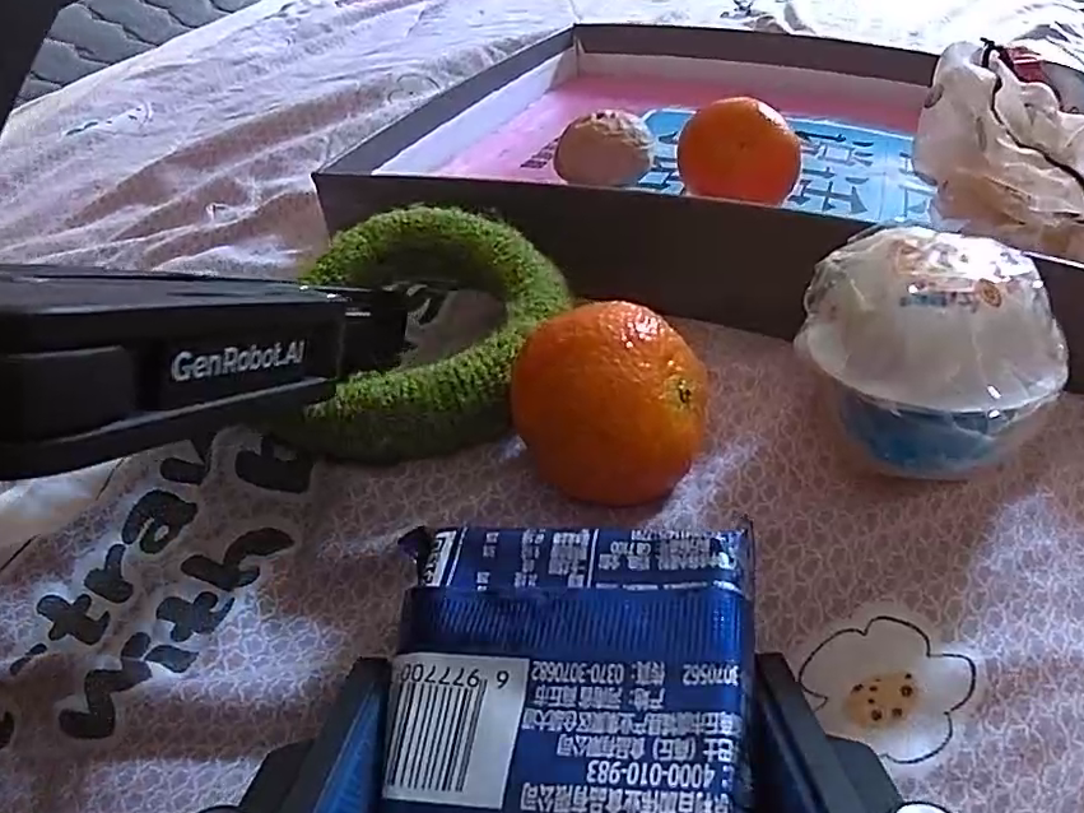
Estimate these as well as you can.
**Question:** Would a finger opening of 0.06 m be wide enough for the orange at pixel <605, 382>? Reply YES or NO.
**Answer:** YES

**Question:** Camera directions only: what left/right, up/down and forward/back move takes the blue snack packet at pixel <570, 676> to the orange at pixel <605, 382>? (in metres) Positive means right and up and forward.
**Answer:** 0.006, 0.043, 0.043

